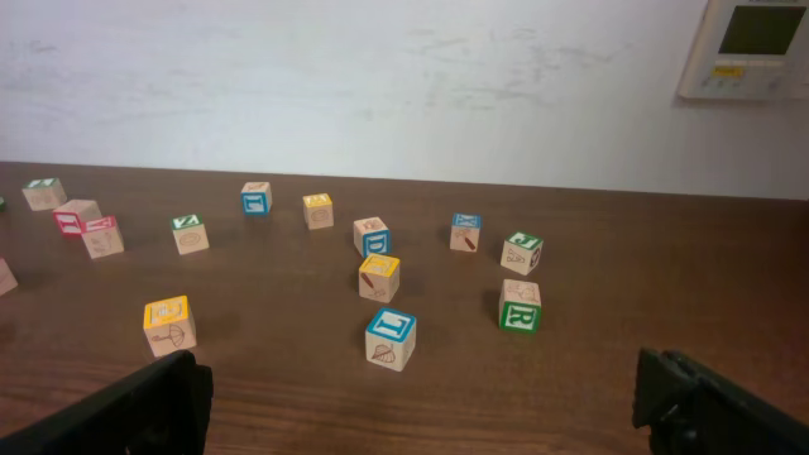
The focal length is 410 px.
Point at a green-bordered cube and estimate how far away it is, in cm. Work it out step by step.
Position in the image: (521, 303)
Endpoints: (518, 330), (522, 282)
Apparent span = √((522 − 518)² + (330 − 282)²) = 48 px
True span ≈ 4.2 cm
Distance from the camera = focal length × true span / apparent span = 410 × 4.2 / 48 = 35.9 cm
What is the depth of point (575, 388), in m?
0.302
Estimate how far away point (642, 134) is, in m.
0.577
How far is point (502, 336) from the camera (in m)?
0.346
